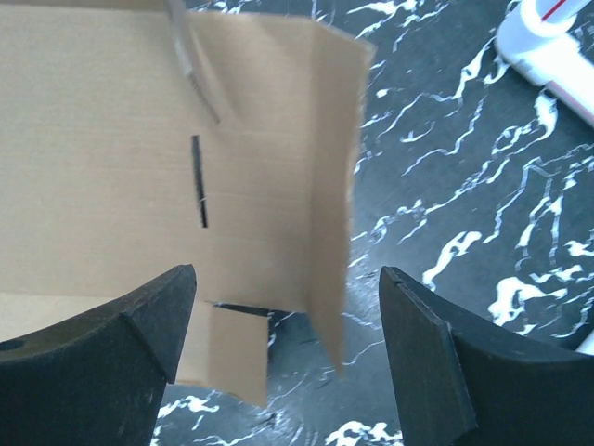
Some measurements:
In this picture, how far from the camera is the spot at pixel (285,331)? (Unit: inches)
I'd estimate 11.1 inches.
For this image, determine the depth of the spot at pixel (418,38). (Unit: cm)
Estimated at 29.4 centimetres.
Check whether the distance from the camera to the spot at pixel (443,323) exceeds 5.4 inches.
No
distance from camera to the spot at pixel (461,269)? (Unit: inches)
That's 11.2 inches.
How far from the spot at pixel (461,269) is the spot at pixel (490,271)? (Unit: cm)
approx 2.1 centimetres
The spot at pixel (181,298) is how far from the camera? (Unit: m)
It's about 0.133 metres away.
